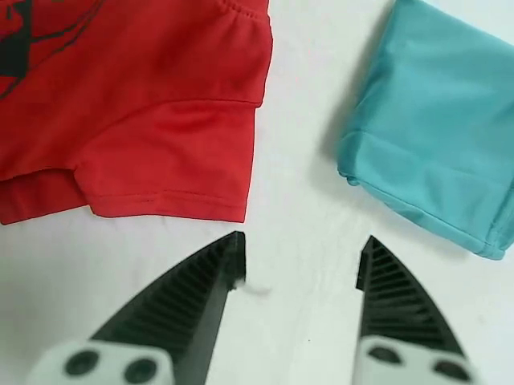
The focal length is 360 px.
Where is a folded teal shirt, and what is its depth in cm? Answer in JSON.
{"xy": [438, 132], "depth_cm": 24.6}
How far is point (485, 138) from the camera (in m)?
0.252
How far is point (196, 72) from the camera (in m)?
0.243
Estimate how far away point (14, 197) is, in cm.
24.3
